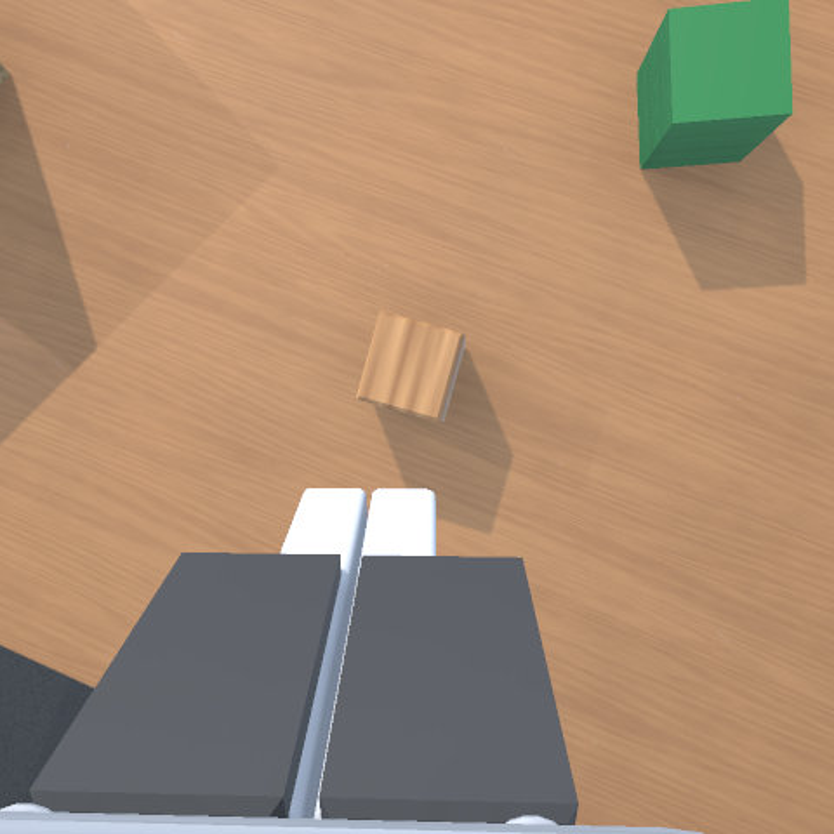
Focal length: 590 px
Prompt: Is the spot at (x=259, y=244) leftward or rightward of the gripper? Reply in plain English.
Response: To center on the spot at (x=259, y=244), the arm must translate left.

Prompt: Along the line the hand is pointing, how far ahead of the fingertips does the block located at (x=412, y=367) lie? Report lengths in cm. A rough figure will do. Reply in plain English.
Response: Only counting the approach direction, the block located at (x=412, y=367) is forward of the fingertip plane by 11 centimeters.

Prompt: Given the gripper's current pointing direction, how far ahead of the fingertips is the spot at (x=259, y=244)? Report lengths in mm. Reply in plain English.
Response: Projected onto the approach axis, the distance from the fingertips to the spot at (x=259, y=244) comes to 168 millimeters.

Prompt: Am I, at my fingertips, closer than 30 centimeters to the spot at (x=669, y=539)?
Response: yes

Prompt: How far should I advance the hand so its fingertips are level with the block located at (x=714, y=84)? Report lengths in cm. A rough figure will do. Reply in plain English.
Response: The axial distance from the jaws to the block located at (x=714, y=84) is 14 centimeters.

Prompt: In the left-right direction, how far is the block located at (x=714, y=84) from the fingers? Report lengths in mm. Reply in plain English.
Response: Centering the tool tip on the block located at (x=714, y=84) calls for a sideways translation of 103 millimeters right.

